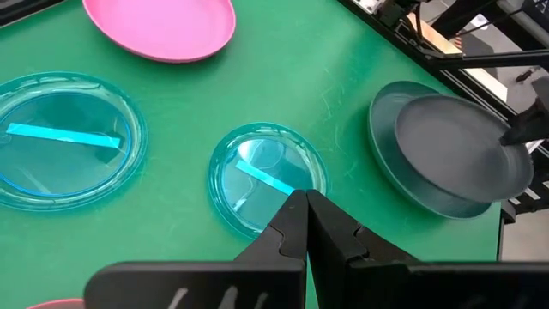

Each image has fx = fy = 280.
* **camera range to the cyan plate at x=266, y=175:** 36 centimeters
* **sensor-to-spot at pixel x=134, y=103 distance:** 33 centimeters
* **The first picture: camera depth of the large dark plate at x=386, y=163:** 41 centimeters
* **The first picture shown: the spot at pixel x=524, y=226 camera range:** 180 centimeters
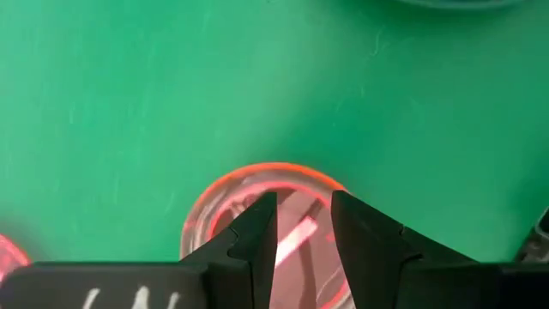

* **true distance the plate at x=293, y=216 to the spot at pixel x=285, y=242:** 2 centimeters
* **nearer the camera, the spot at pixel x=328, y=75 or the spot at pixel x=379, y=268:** the spot at pixel x=379, y=268
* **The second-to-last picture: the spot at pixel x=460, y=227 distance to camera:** 44 centimeters
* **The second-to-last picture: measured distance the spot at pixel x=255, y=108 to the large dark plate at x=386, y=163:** 21 centimeters
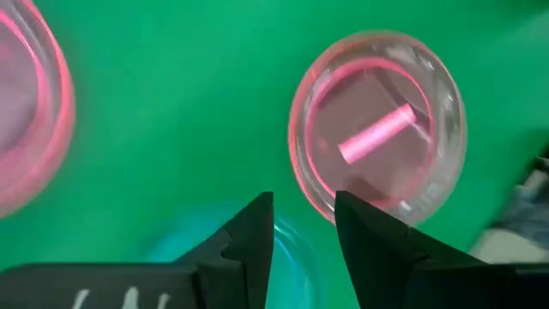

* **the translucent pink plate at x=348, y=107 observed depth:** 23 centimeters
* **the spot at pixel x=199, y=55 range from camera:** 19 centimeters
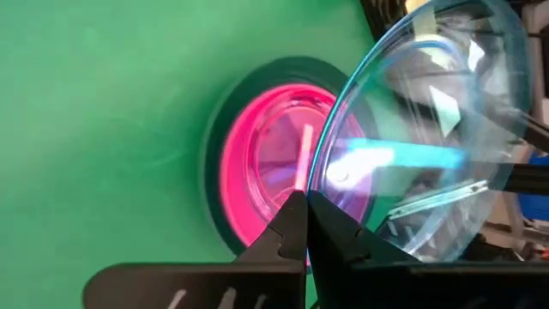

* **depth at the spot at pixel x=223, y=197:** 26 centimeters
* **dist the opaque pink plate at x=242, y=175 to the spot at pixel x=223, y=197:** 3 centimeters
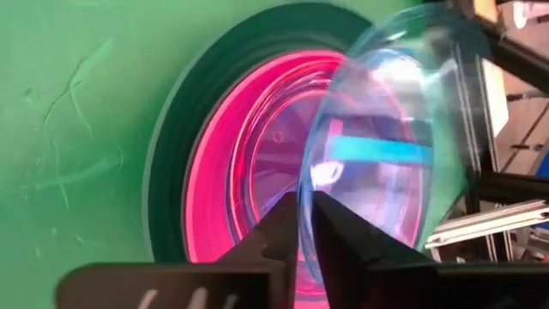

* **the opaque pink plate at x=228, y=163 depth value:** 15 centimeters
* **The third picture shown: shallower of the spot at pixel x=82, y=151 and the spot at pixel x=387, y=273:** the spot at pixel x=387, y=273
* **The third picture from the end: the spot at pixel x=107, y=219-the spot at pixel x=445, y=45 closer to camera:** the spot at pixel x=107, y=219
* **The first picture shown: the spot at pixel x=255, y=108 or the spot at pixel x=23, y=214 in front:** the spot at pixel x=23, y=214
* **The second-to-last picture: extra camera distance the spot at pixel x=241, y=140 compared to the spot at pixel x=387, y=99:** 13 centimeters
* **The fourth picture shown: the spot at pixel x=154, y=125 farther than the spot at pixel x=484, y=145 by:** 9 centimeters
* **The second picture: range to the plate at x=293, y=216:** 22 centimeters
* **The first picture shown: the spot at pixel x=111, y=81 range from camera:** 33 centimeters
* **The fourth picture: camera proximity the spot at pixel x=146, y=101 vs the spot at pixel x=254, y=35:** the spot at pixel x=146, y=101
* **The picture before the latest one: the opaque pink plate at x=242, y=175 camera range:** 27 centimeters
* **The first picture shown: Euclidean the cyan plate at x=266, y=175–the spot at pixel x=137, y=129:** 16 centimeters
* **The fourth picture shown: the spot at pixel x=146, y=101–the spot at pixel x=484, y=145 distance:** 26 centimeters
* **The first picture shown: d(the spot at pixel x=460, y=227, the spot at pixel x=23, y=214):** 56 centimeters
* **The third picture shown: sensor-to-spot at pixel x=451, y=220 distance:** 28 centimeters
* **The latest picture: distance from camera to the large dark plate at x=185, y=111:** 16 centimeters
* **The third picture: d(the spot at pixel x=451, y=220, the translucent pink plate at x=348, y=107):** 16 centimeters
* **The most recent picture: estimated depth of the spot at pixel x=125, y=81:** 15 centimeters
